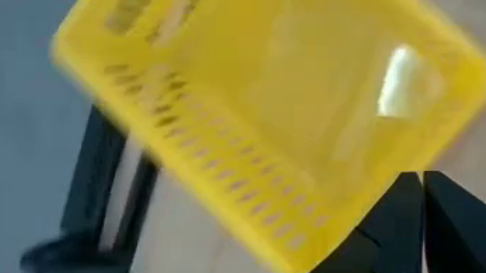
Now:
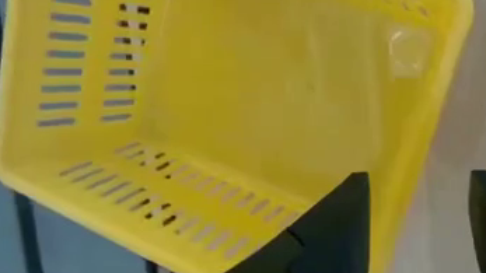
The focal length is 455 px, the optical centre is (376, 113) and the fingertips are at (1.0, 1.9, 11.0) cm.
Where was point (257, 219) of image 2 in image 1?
[244, 158]
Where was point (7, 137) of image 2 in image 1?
[76, 26]
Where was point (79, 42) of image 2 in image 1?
out of view
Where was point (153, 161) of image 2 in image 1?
[175, 86]
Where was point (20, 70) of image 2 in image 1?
out of view
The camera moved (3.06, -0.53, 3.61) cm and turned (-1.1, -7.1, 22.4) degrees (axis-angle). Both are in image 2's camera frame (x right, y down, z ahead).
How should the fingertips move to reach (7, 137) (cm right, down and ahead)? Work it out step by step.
In image 1: (76, 26)
Lens distortion: small
Corrected for the turn = (76, 26) rotated by (1.1, 7.1, -22.4) degrees = (139, 126)
Shift in x = 139 - 7 = 132 px
Pixels from centre = 139 - 376 = -237 px
Depth = (focal length * move right - pixels from centre * move ahead) / shift = (455 * 3.06 - (-237) * 3.61) / 132 = (1392.3 - (-855.57)) / 132 = 2247.87 / 132 = 17.0 cm
Right of the camera ≈ -14.0 cm
Down from the camera ≈ 0.9 cm
From the fingertips = (right, down, depth) - fingertips = (-14.0, 0.9, 17.0) - (1.0, 1.9, 11.0) = (-15.0, -1.0, 6.0) cm
Is that point where the fingertips would close? no
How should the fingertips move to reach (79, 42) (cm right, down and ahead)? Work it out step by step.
In image 1: out of view, so can't triangulate
Depth by eye ≈ 18.0 cm
Right of the camera ≈ -11.9 cm
Down from the camera ≈ -2.8 cm
From the fingertips = (right, down, depth) - fingertips = (-11.9, -2.8, 18.0) - (1.0, 1.9, 11.0) = (-12.9, -4.7, 7.0) cm
Is that point where the fingertips would close? no
